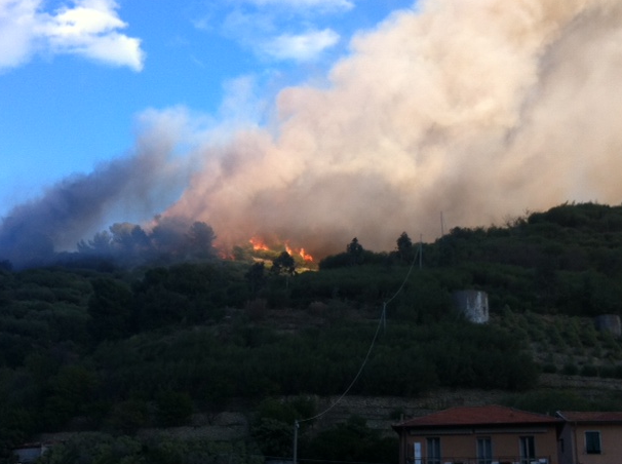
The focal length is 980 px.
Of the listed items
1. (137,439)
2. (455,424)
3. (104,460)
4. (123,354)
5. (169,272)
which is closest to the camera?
(104,460)

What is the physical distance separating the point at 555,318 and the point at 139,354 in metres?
27.9

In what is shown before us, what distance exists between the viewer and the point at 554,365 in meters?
57.9

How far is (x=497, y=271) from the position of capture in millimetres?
72842

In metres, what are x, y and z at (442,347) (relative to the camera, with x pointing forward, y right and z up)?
(56.20, 7.60, -6.65)

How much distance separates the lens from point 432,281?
6802 cm

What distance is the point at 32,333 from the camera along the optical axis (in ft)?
247

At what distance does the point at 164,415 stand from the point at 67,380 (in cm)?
709

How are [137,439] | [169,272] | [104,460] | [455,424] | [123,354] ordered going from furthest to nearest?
[169,272], [123,354], [137,439], [455,424], [104,460]

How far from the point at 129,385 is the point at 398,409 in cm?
1495

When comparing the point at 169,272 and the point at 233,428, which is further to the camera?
the point at 169,272

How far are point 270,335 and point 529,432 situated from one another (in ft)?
77.6

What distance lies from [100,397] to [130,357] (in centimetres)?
528

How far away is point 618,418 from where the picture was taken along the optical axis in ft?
129

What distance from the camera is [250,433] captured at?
47.3 meters

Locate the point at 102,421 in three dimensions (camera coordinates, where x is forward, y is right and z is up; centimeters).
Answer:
(5210, -1116, -1012)

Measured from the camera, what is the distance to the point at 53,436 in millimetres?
52158

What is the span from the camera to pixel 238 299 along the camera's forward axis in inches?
2755

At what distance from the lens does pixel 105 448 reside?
44574mm

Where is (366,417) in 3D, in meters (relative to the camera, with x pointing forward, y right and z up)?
(51.47, 2.95, -9.78)

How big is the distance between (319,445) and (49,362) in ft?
69.1

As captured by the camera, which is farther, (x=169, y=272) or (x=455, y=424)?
(x=169, y=272)

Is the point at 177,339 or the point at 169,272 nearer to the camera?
the point at 177,339
